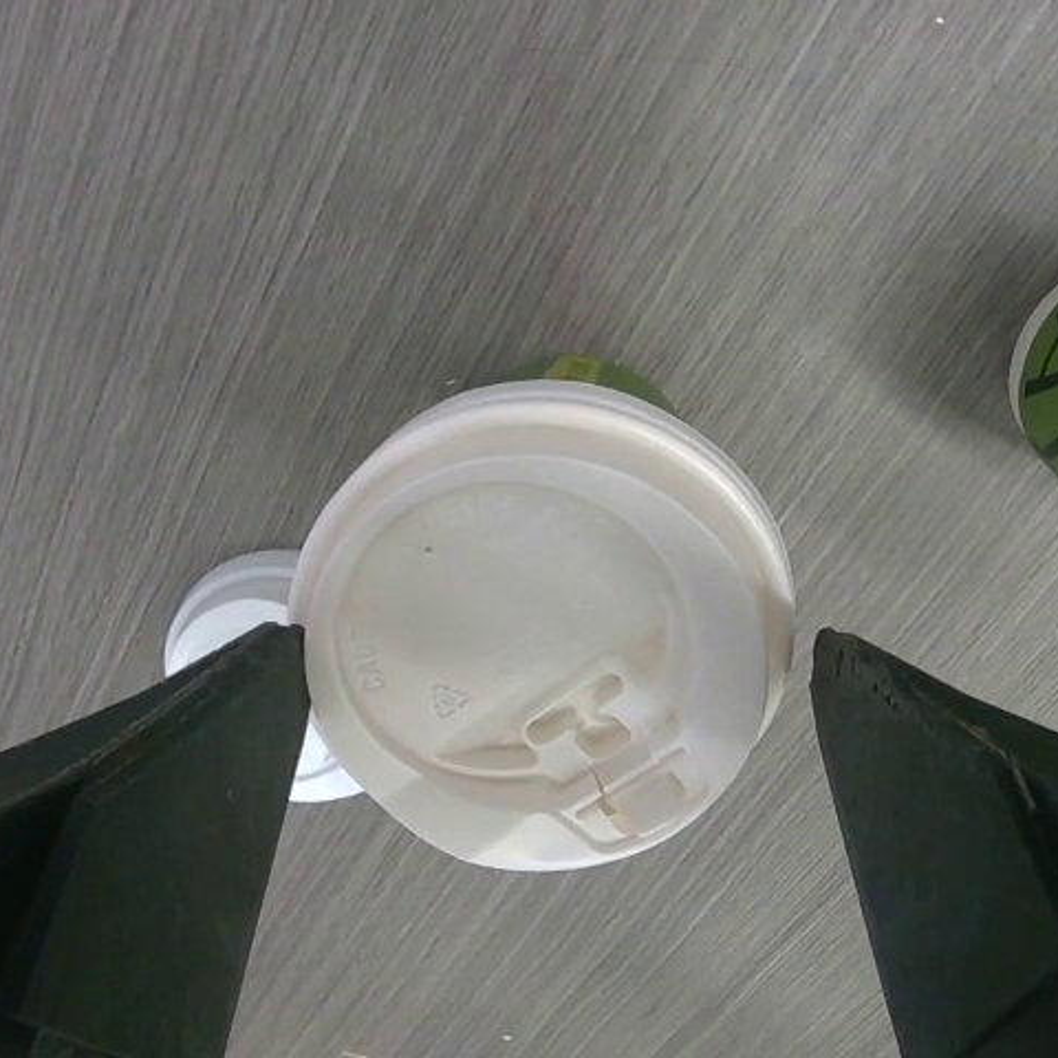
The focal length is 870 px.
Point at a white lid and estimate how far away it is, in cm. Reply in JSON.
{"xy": [541, 600], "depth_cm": 14.2}
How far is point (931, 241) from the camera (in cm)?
22.6
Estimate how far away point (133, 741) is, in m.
0.09
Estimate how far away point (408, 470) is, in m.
0.14
